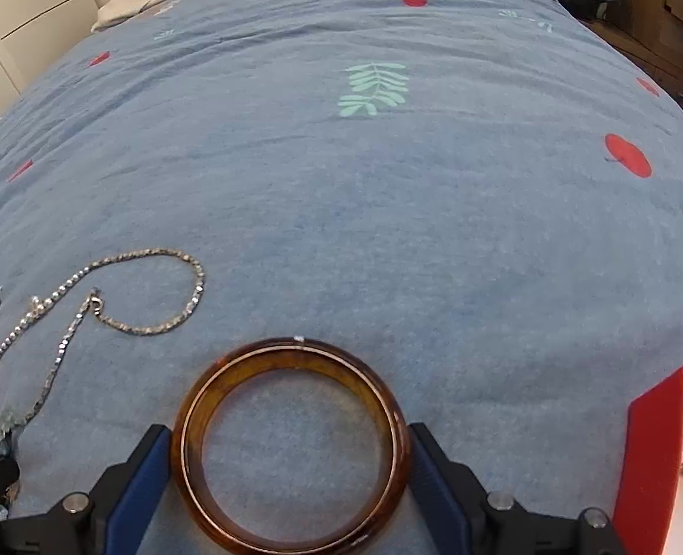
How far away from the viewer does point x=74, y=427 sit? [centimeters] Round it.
11 cm or so.
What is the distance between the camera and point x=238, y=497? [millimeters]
That's 98 mm.
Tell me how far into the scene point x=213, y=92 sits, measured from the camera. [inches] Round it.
Roughly 10 in.
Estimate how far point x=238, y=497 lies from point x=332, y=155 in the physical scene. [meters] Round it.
I get 0.17 m.
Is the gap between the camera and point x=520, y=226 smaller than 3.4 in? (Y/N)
N.
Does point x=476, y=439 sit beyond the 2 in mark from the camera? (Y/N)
Y.
